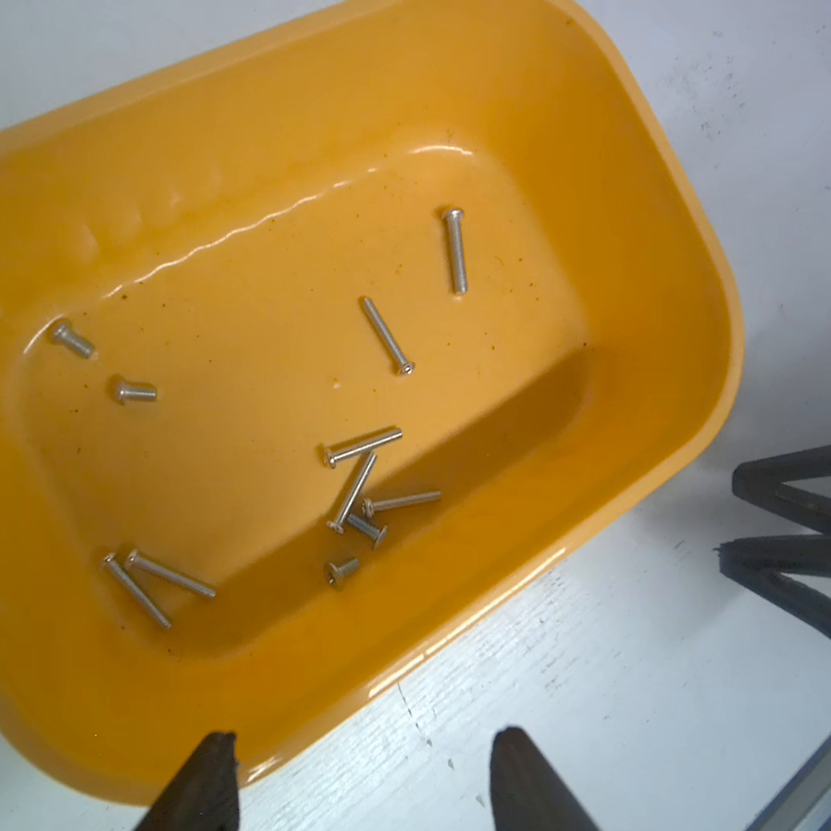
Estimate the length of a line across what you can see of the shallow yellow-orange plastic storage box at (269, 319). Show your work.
Actual span ≈ 16.5 cm
Opposite edges: (148, 76), (434, 651)
Span in pixels = √((434 − 148)² + (651 − 76)²) = 642 px
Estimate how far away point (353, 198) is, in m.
0.215
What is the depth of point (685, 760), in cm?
22.8
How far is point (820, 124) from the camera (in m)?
0.285
